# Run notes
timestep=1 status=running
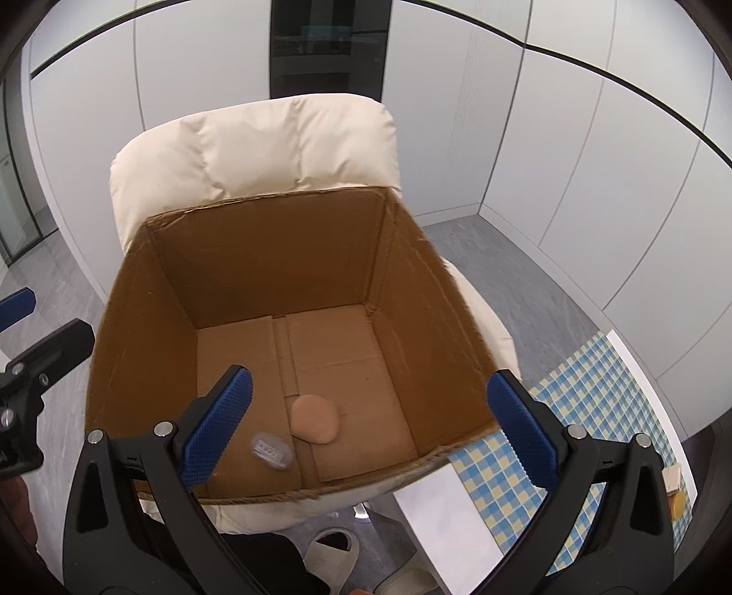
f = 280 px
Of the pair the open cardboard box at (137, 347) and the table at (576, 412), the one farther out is the table.
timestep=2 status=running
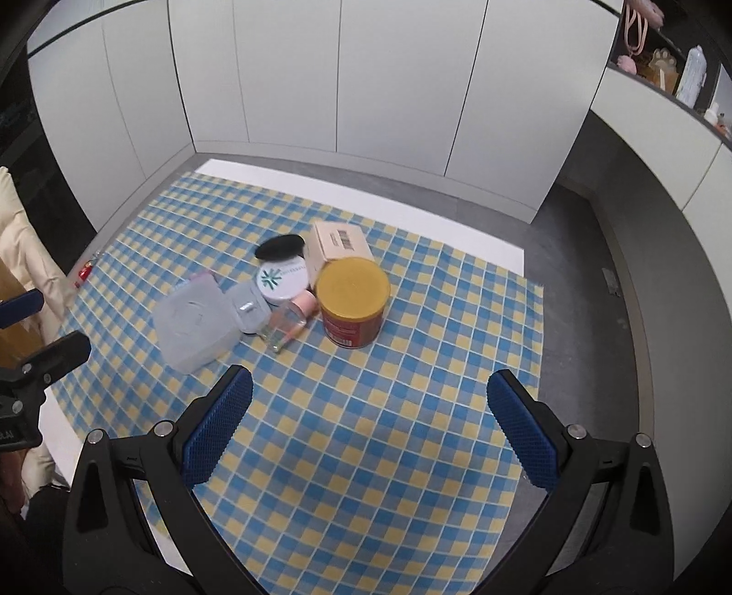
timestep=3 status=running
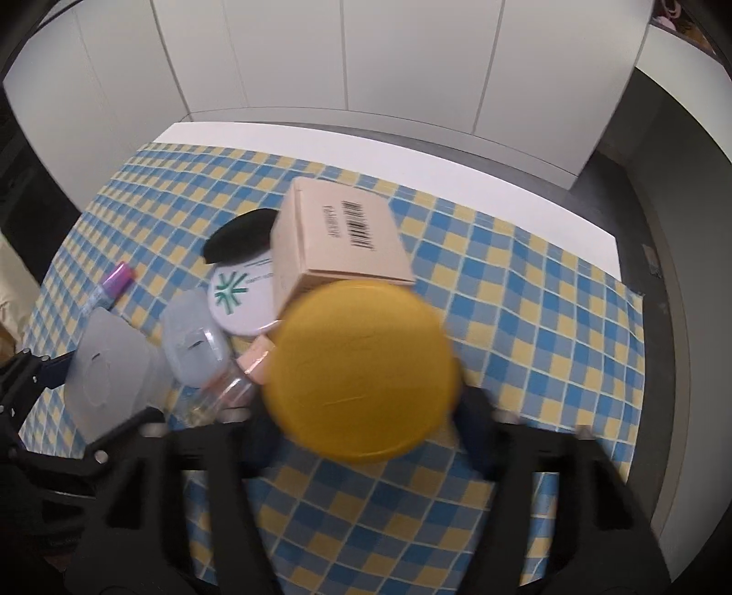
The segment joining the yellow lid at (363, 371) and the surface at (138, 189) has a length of 30.4 cm.
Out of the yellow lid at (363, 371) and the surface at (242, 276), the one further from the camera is the surface at (242, 276).
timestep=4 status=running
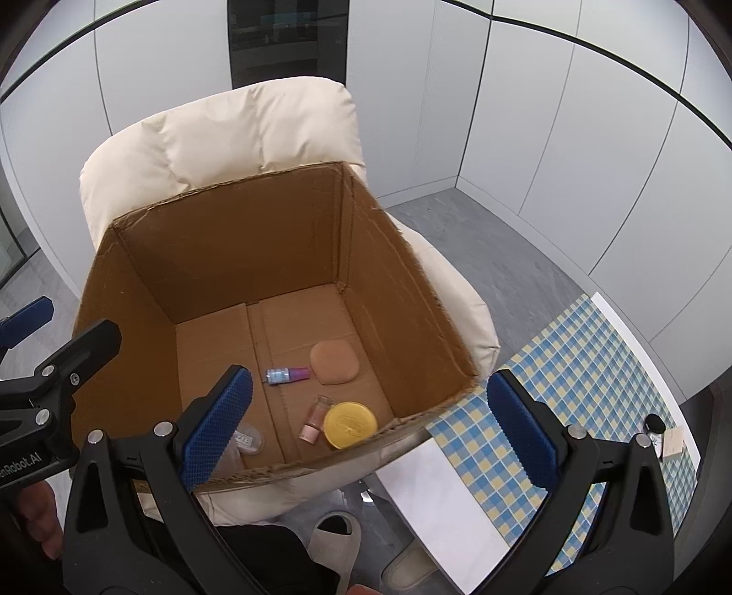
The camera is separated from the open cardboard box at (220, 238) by 30.6 cm.
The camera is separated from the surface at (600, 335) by 37.4 cm.
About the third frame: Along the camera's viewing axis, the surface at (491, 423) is 7.3 cm out.
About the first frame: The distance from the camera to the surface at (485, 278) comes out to 117.2 cm.
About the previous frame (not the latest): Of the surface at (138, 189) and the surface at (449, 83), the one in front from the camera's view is the surface at (138, 189).
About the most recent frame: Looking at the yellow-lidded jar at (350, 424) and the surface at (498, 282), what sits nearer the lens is the yellow-lidded jar at (350, 424).
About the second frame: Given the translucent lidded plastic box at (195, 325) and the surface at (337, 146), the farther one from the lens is the surface at (337, 146).
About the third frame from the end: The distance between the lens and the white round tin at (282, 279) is 26.6 cm.
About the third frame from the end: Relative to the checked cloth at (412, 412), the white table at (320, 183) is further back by 16.3 cm.
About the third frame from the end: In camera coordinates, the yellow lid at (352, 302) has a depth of 20.7 cm.
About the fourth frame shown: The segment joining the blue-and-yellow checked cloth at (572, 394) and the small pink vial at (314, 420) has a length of 36.1 cm.
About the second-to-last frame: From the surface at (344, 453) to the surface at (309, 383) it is 2.4 cm.
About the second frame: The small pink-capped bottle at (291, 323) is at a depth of 24.8 cm.
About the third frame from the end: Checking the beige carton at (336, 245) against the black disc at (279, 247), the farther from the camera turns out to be the black disc.
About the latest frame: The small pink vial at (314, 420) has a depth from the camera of 30.0 cm.
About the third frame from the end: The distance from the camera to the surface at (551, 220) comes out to 113.1 cm.
